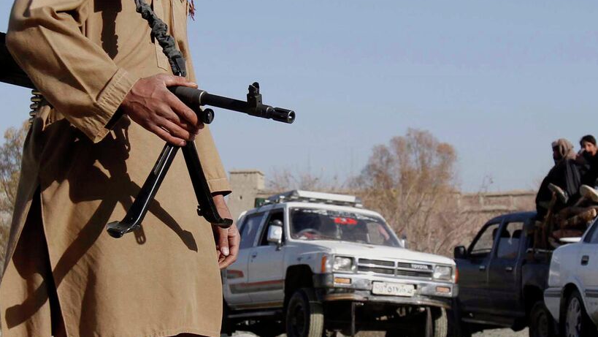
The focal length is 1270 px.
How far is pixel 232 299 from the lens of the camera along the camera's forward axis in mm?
16721

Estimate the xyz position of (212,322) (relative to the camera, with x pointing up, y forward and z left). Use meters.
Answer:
(-0.41, 3.38, 0.23)

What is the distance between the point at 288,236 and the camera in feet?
51.3

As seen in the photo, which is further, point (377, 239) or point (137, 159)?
point (377, 239)

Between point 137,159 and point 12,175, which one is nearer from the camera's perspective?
point 137,159

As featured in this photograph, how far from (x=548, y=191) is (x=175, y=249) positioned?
11.2 meters

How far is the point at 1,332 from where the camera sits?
10.6 feet

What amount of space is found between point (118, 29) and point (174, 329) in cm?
79

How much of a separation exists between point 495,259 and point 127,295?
12514 millimetres

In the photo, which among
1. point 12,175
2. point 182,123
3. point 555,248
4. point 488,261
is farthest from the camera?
point 12,175

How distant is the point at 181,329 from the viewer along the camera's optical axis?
3.22 meters

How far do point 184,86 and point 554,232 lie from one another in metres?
11.2

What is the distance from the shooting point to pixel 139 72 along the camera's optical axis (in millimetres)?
3323

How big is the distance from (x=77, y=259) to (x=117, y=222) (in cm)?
16

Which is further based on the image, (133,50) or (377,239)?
(377,239)

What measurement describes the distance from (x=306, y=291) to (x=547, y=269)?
290cm

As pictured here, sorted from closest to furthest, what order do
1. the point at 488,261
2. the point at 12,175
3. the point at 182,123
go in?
the point at 182,123, the point at 488,261, the point at 12,175

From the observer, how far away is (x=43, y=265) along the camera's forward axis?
10.9 ft

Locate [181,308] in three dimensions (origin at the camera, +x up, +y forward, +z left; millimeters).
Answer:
(-358, 3248, 300)

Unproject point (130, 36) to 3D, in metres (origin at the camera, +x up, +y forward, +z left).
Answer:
(0.34, 3.35, 0.44)

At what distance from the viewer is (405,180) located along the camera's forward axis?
4152 cm

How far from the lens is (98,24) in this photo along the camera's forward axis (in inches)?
129

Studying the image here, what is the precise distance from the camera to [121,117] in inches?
121
